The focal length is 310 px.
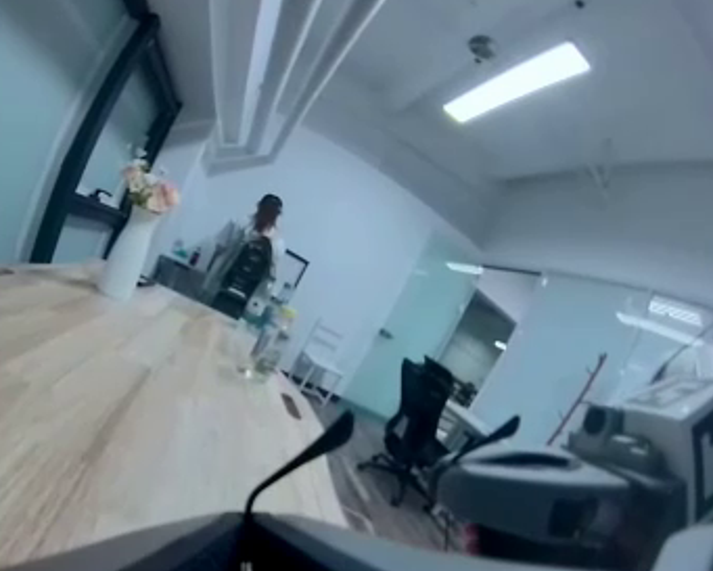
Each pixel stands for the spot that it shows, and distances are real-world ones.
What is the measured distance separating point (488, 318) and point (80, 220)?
14.457 feet

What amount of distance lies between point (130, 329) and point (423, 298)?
379.7cm

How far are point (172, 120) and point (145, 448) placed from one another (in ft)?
7.689

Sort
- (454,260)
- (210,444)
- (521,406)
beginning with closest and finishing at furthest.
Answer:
(210,444) → (521,406) → (454,260)

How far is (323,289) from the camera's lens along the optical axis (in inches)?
140.21

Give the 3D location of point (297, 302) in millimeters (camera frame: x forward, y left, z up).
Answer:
(3448, 623, -171)

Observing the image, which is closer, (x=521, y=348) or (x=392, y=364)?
(x=521, y=348)

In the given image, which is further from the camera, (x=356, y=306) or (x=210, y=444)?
(x=356, y=306)

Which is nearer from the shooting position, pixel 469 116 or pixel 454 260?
pixel 469 116

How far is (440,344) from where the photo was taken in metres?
4.222

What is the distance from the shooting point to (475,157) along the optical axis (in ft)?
13.726

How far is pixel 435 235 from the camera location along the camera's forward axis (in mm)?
4151

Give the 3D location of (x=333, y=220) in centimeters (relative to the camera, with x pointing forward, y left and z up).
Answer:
(358.4, 23.4, 71.0)

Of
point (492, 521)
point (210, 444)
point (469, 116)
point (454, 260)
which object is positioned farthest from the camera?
point (454, 260)

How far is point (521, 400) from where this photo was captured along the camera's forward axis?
9.872ft

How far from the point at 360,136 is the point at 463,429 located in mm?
3160

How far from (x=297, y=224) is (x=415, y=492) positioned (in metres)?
2.831

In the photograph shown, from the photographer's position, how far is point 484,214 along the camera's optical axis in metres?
4.481

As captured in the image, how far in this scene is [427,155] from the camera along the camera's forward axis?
407.5cm

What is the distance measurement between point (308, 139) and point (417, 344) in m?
2.682

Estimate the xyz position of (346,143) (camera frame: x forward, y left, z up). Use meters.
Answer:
(3.632, 0.057, 1.589)

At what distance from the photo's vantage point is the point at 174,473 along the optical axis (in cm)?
22.9

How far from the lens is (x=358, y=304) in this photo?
12.295ft
